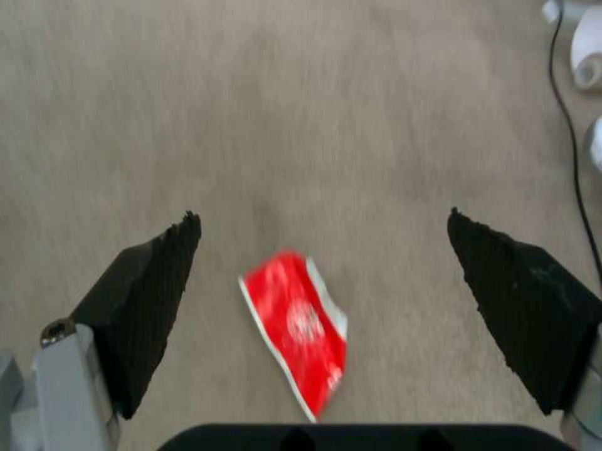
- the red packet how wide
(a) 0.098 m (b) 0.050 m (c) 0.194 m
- a
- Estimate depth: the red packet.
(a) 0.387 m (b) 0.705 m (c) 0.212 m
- a
